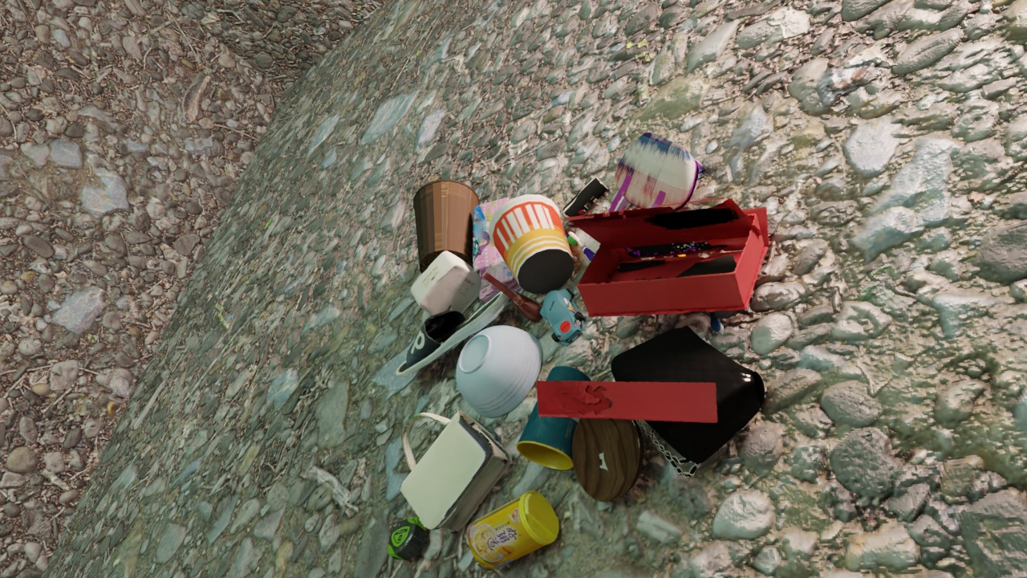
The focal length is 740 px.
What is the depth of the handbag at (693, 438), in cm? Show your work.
Endpoints: (623, 352), (711, 456)
True size ~ 15.7 cm
Size in pixels = sqrt((711 - 623)**2 + (456 - 352)**2) = 136 px
Distance = focal length * true size / size in pixels = 740 * 15.7 / 136 = 85.4 cm
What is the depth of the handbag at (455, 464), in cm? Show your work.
Endpoints: (459, 411), (458, 530)
True size ~ 17.5 cm
Size in pixels = sqrt((459 - 458)**2 + (530 - 411)**2) = 119 px
Distance = focal length * true size / size in pixels = 740 * 17.5 / 119 = 108.8 cm
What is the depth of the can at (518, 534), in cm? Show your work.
Endpoints: (471, 551), (554, 510)
True size ~ 11.7 cm
Size in pixels = sqrt((554 - 471)**2 + (551 - 510)**2) = 93 px
Distance = focal length * true size / size in pixels = 740 * 11.7 / 93 = 93.1 cm
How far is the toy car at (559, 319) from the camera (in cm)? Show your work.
Endpoints: (550, 291), (576, 339)
True size ~ 8.3 cm
Size in pixels = sqrt((576 - 550)**2 + (339 - 291)**2) = 55 px
Distance = focal length * true size / size in pixels = 740 * 8.3 / 55 = 111.7 cm
